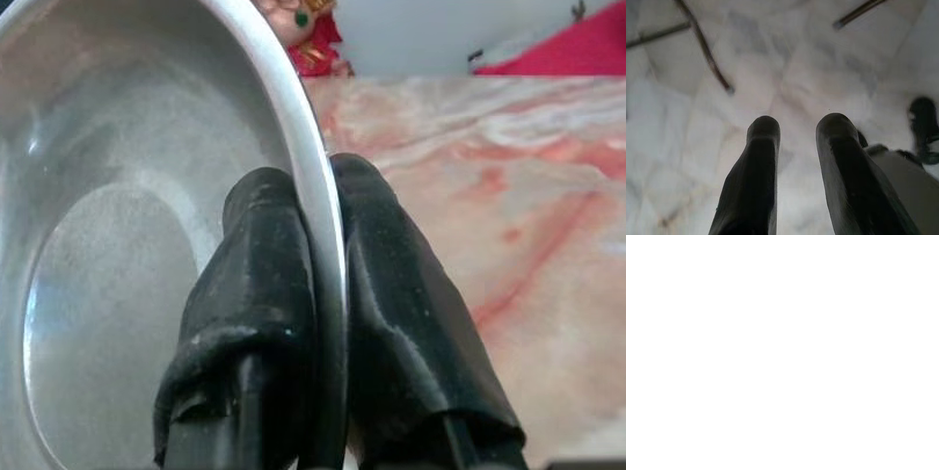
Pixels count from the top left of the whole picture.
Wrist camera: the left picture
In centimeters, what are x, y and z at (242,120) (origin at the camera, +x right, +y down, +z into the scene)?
(-1.7, -2.7, 11.2)

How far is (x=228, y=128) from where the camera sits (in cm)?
11.7

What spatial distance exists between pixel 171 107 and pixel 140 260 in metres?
0.044

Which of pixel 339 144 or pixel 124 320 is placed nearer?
pixel 124 320

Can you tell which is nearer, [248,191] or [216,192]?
[248,191]

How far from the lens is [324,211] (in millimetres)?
69

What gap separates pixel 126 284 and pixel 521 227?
24.5 centimetres

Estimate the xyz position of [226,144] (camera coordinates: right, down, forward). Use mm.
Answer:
(-22, -23, 118)

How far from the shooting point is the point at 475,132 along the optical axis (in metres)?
0.432

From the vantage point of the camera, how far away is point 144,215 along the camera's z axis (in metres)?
0.135

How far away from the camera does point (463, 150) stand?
0.408 metres

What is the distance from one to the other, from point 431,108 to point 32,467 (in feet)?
1.576

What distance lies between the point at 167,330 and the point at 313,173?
0.070 meters

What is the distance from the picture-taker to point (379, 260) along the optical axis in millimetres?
63

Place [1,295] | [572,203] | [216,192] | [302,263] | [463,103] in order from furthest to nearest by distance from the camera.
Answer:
[463,103]
[572,203]
[1,295]
[216,192]
[302,263]

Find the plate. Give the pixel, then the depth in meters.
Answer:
[102,261], 0.141 meters

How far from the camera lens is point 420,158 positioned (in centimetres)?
42.4

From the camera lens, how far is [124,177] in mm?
144
